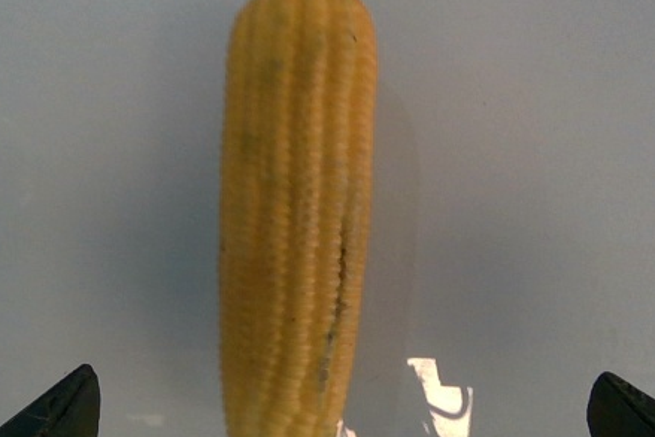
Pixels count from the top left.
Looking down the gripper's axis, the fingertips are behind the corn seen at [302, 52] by 0.104 meters.
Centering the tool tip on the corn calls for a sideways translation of 0.006 meters to the left.
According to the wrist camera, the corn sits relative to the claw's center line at 0.035 meters up.
